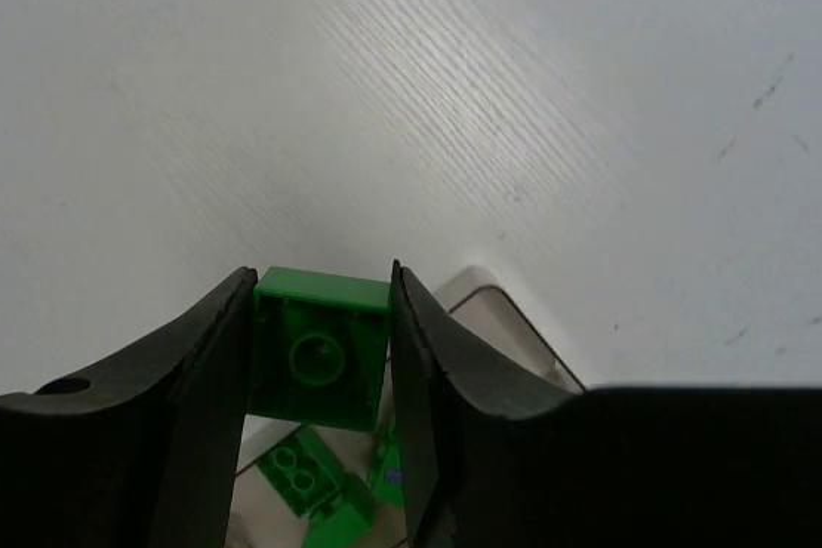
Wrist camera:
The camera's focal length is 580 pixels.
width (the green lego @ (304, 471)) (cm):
3.7
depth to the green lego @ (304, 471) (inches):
12.9
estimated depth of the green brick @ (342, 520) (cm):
31.6
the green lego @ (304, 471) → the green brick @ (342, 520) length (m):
0.033
